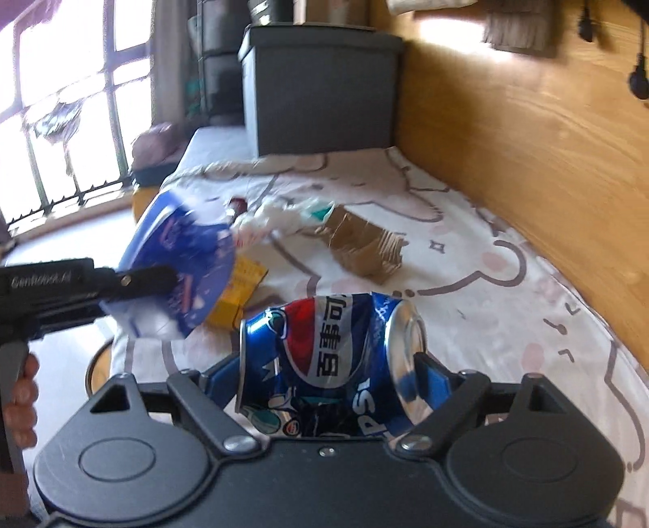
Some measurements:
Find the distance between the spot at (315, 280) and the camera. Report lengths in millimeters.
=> It's about 378 mm away.
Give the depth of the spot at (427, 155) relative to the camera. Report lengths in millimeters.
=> About 637 mm.
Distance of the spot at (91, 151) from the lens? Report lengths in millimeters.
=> It's 1539 mm away.
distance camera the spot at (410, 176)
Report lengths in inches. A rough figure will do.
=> Depth: 26 in.
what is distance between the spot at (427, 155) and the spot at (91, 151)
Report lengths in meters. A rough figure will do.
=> Roughly 2.28 m.
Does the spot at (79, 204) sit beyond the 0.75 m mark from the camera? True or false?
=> True
